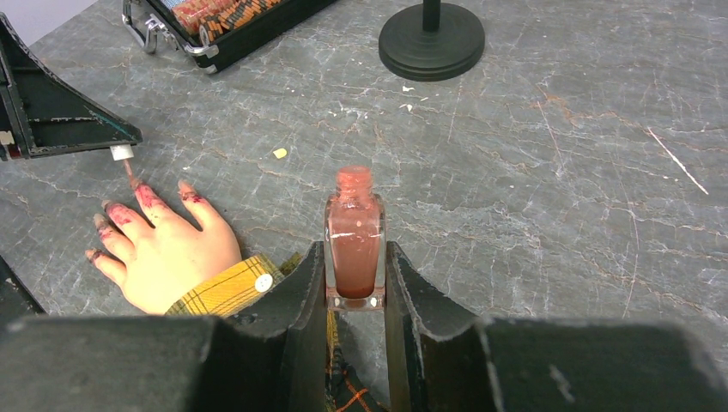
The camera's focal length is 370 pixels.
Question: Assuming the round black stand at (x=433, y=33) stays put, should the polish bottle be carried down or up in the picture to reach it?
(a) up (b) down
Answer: (a)

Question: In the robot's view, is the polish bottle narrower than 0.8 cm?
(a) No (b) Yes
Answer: (a)

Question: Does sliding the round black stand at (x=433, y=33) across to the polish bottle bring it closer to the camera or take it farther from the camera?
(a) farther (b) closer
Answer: (b)

